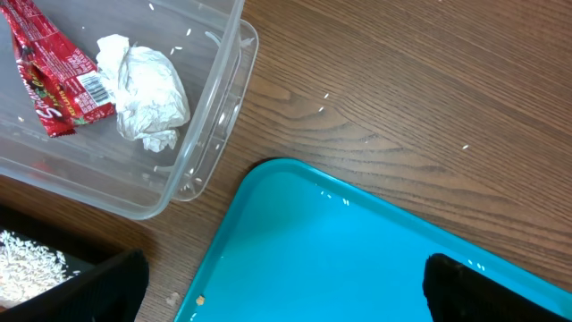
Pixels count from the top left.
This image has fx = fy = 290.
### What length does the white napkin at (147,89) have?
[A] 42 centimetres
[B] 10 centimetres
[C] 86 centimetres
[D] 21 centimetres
B

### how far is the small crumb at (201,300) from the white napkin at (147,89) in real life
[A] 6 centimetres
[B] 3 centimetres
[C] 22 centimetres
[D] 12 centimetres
C

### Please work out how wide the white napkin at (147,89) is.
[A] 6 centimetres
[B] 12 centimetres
A

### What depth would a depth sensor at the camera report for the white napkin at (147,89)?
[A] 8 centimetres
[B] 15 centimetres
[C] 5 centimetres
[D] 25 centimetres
D

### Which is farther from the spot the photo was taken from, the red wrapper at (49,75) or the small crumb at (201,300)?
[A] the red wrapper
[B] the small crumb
B

